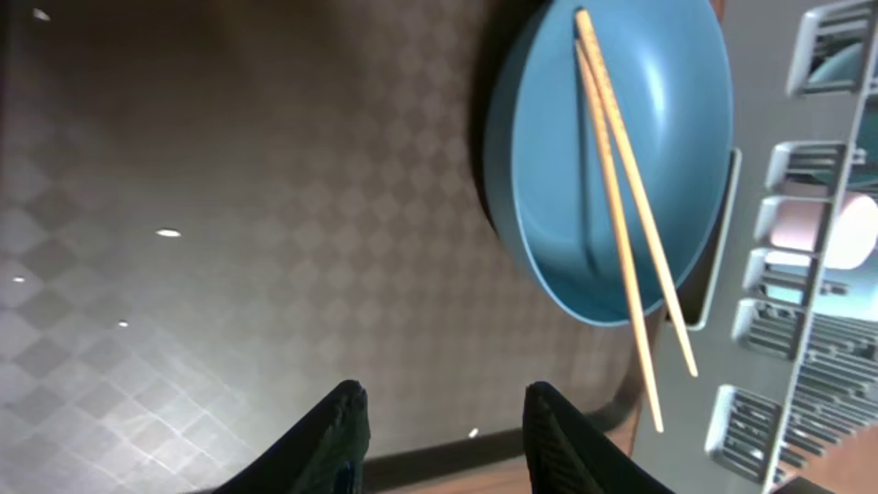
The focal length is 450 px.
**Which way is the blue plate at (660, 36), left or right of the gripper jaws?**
right

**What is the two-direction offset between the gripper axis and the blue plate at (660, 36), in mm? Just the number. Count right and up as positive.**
[137, 70]

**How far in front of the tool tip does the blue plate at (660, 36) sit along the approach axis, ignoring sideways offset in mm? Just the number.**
237

